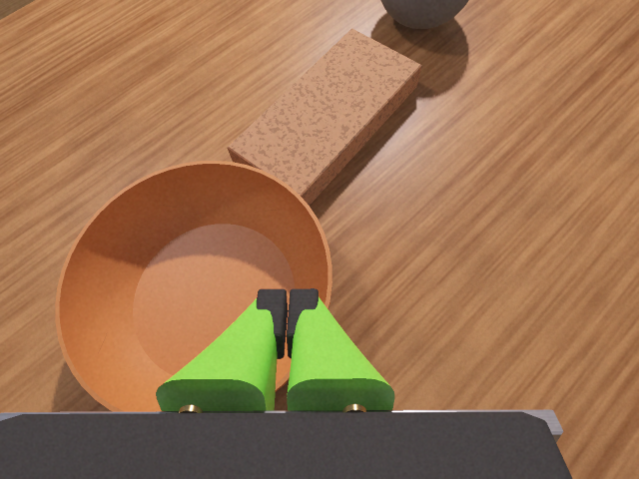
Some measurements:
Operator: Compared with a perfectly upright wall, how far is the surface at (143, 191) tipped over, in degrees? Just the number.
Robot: 8
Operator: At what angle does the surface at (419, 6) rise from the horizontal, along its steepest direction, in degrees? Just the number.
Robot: 90
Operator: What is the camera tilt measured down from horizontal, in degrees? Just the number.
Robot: 66
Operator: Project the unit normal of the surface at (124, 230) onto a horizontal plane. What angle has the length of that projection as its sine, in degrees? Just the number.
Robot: 63
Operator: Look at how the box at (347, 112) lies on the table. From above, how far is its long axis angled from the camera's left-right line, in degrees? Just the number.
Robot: 51
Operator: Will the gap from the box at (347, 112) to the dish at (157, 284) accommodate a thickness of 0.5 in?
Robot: No
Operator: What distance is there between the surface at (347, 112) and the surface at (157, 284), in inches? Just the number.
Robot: 5.8
